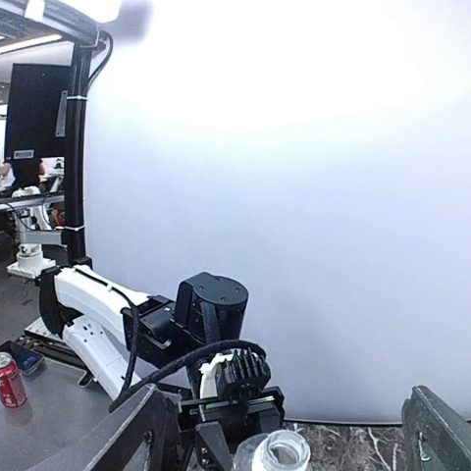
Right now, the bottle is 10 centimeters from the gripper tips.
